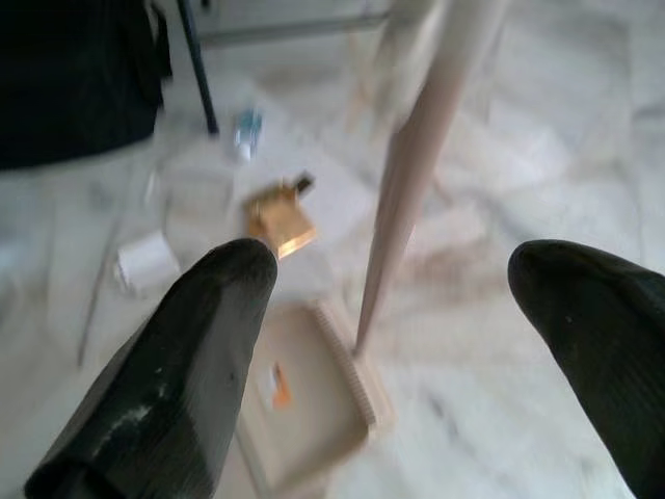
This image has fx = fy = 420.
Input: How far is the spot at (583, 396) to the spot at (320, 331) (m)? Round it.
Output: 0.64 m
Input: So how far away from us is the spot at (320, 331) in this picture (m)? Round it.
Output: 0.71 m
Input: distance from camera to the spot at (604, 383) (m)? Round it.
Output: 0.07 m
Input: depth of the spot at (582, 259)
Use m. Round it.
Output: 0.08 m
Input: Work out which of the spot at (583, 396) and the spot at (630, 138) is closer to the camera.
Output: the spot at (583, 396)
Input: Next, the distance between the spot at (630, 138) and the spot at (582, 259). Use m. Round it.
Output: 1.09 m
Input: How far does the spot at (436, 378) lie from the point of view of this shot (m)? Round it.
Output: 0.70 m
